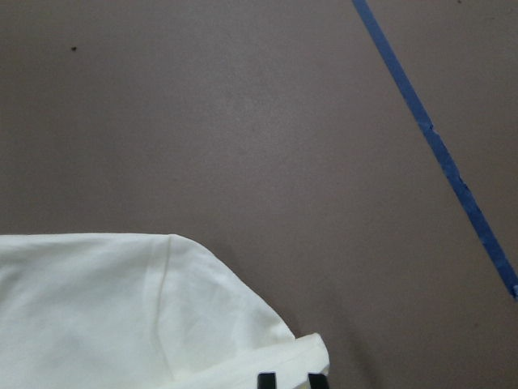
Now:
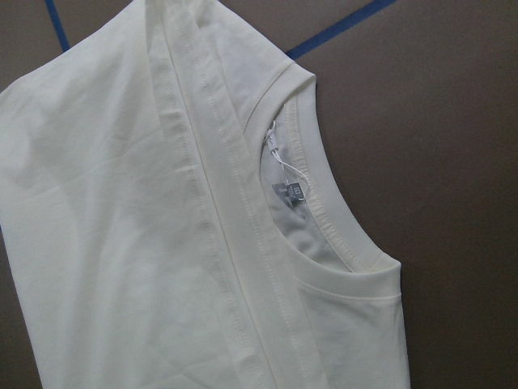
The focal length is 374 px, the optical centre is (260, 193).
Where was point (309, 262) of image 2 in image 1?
out of view
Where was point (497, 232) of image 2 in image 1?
out of view
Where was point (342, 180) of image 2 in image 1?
out of view
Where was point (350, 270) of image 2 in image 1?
out of view
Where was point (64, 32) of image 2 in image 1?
out of view
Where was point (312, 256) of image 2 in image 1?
out of view
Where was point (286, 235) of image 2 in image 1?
out of view
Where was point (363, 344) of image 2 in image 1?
out of view
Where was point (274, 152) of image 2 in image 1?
out of view
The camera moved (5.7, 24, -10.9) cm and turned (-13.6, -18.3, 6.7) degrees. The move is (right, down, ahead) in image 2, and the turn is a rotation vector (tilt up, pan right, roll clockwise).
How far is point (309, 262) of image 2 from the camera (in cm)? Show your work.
In image 1: out of view, so can't triangulate
Depth by eye ≈ 30.1 cm
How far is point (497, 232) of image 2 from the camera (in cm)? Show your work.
In image 1: out of view, so can't triangulate
Depth by eye ≈ 26.5 cm
